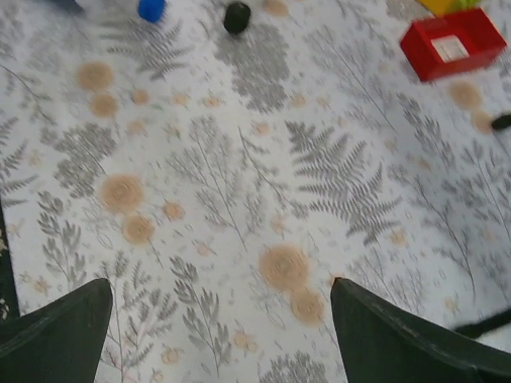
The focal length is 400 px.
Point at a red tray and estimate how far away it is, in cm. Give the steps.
Pixel: (458, 41)
Endpoints: (406, 55), (497, 32)
Apparent size = sqrt((497 - 406)^2 + (55 - 32)^2) = 94 px
Actual size ≈ 10.6 cm
Depth = focal length * actual size / apparent size = 400 * 10.6 / 94 = 45.1 cm
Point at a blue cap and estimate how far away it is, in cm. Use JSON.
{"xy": [150, 8], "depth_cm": 41.8}
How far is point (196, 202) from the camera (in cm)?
38.7
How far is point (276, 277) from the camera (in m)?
0.368
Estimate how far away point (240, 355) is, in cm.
34.1
